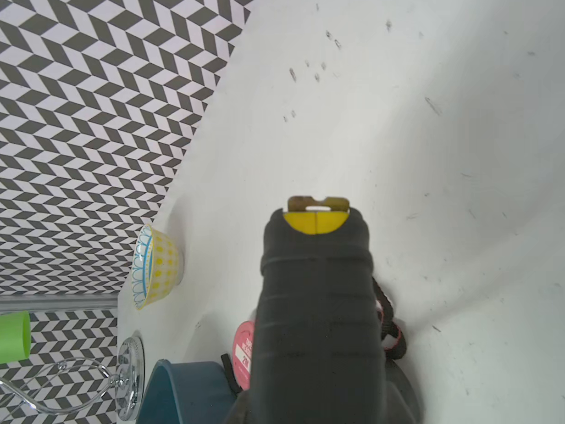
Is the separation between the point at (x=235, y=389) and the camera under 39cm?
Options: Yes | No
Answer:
Yes
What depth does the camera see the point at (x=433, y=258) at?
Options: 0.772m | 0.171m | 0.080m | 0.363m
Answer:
0.171m
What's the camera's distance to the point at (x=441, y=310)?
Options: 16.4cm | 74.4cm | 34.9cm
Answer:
16.4cm
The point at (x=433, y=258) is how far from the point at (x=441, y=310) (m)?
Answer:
0.027m
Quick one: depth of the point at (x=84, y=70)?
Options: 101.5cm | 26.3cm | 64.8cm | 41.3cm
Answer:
41.3cm
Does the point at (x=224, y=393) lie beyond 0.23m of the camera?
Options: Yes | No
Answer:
Yes
